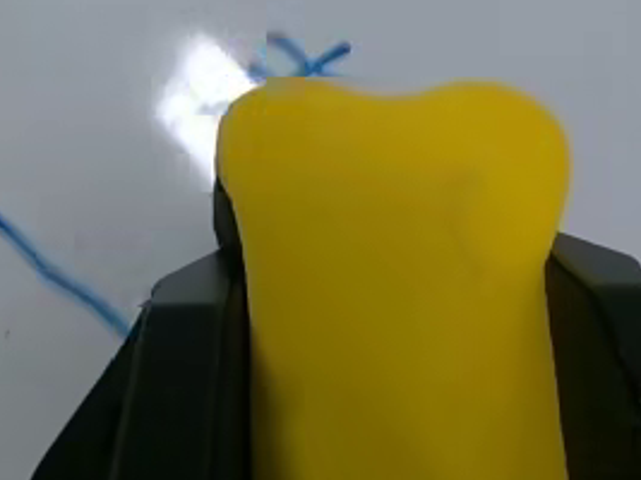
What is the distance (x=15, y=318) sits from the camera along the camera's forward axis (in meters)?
0.166

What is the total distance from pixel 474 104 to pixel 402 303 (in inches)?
1.01

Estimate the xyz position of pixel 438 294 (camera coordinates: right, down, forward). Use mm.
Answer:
(11, 5, 91)

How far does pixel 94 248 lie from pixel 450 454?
10.2cm

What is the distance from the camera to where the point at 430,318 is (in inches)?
3.52

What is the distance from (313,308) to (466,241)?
0.017 meters

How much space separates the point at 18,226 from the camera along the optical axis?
0.173 metres

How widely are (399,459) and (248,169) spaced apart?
0.032m

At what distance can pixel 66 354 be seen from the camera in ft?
0.539

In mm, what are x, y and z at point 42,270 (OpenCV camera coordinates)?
(-50, 5, 171)

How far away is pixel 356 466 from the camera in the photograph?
0.273 ft

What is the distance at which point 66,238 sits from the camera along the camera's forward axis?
0.564ft

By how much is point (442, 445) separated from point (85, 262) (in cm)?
10.2

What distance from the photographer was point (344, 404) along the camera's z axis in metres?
0.085

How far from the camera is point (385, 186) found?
96 millimetres

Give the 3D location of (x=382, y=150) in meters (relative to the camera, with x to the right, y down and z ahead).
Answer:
(0.006, -0.009, 0.098)

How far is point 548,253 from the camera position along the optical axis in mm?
94
